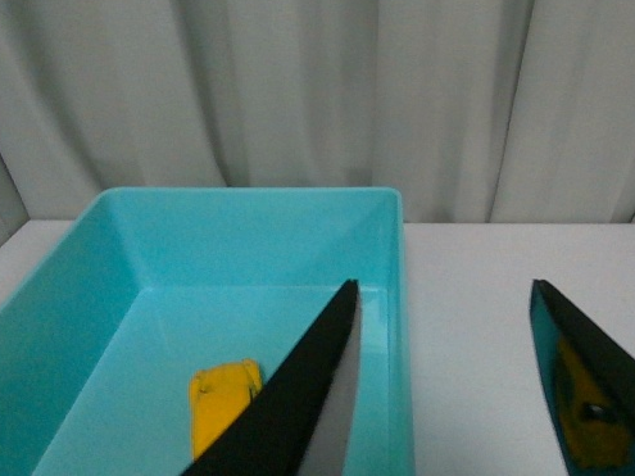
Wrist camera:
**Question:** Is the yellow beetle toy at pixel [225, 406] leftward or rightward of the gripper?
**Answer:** Left

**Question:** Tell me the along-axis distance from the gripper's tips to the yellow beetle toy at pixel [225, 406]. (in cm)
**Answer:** 12.5 cm

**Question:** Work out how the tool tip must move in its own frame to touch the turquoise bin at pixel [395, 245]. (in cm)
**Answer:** 0.5 cm left; 15.9 cm down; 21.7 cm forward

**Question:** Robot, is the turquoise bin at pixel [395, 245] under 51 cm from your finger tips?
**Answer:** Yes

